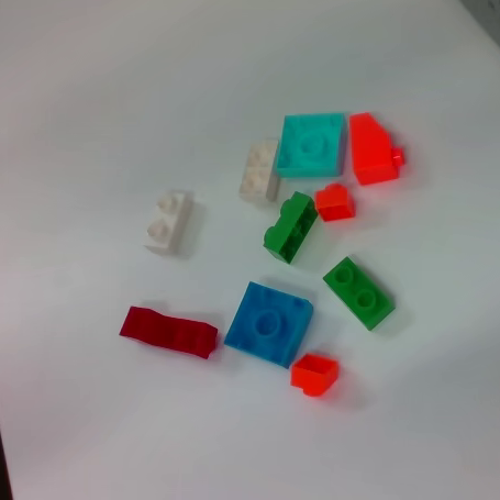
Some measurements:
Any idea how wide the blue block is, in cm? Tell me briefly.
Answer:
The blue block has a width of 3.4 cm.
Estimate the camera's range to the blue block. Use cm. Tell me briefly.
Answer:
The range from the camera to the blue block is 30.0 cm.
